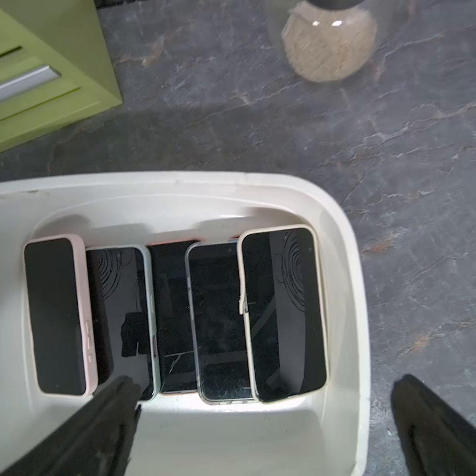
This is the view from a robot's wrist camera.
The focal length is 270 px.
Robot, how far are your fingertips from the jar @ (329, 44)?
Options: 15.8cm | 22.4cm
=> 22.4cm
